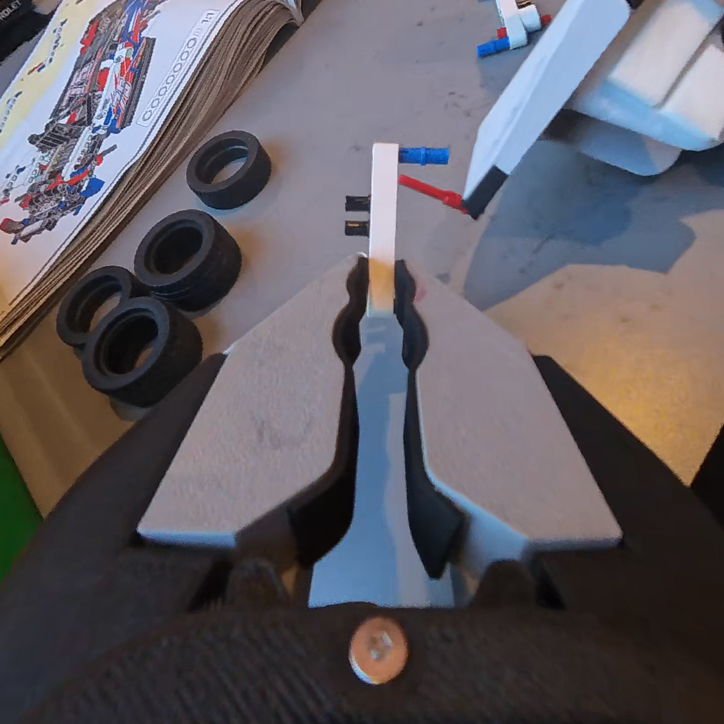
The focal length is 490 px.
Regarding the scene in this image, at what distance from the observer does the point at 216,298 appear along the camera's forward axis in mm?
224

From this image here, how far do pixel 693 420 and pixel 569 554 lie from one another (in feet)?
0.35

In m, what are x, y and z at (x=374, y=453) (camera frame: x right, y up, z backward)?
(0.005, -0.030, -0.175)

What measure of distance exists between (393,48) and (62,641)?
0.29m

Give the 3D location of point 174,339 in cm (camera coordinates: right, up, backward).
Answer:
(-7.4, 1.1, -19.9)

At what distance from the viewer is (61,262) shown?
25.7 cm

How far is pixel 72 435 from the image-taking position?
0.738 ft

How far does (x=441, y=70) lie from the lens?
0.23 meters

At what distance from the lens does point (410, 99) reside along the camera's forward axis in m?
0.23

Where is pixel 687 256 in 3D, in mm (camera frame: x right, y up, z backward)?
(113, 38, -161)

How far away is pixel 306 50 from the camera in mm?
280

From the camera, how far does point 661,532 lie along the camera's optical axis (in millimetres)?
66

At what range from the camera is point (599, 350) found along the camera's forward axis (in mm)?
160

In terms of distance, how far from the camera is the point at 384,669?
5.7cm

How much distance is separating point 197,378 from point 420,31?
254 mm
